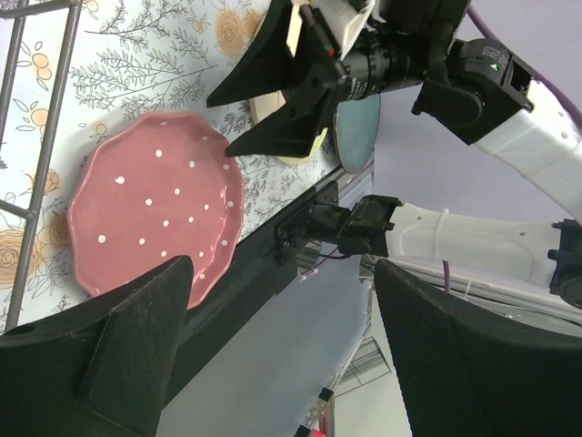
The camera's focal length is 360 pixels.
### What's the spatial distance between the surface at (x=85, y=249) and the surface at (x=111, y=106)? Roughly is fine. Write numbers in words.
One hundred fifteen millimetres.

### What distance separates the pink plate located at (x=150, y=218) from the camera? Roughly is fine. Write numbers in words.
Three hundred twenty-four millimetres.

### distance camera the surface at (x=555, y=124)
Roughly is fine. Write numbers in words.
Three hundred two millimetres.

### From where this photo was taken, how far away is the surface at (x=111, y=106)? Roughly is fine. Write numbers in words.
Two hundred eighty-one millimetres.

